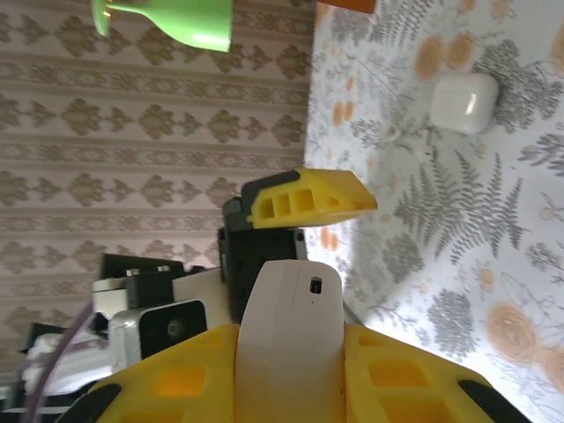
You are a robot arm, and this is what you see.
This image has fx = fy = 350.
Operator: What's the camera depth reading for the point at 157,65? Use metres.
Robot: 0.664 m
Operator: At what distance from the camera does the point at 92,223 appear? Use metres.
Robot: 0.705 m
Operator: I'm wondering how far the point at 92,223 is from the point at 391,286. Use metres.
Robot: 0.608 m
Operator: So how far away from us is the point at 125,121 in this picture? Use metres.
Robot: 0.674 m
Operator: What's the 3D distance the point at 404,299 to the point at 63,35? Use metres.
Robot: 0.713 m
